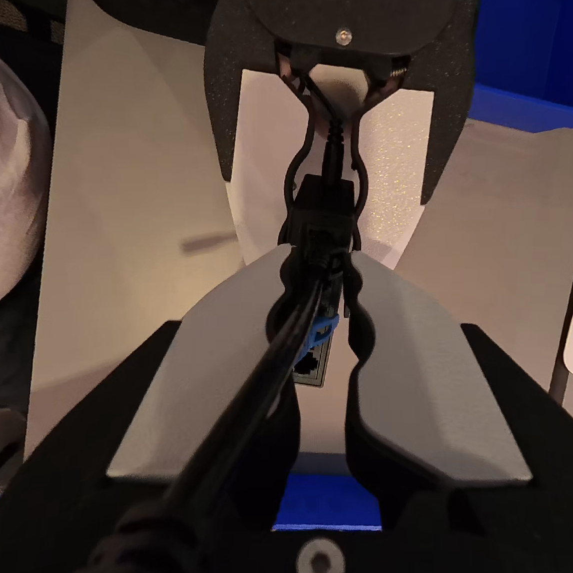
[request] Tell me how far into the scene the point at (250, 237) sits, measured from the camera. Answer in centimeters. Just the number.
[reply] 16.0
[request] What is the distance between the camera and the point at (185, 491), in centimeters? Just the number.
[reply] 6.2
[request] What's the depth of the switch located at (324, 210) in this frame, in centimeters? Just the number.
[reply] 14.4
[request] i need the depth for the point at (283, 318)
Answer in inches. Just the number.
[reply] 4.4
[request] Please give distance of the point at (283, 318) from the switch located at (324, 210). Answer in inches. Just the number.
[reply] 2.0
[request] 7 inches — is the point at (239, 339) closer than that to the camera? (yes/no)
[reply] yes
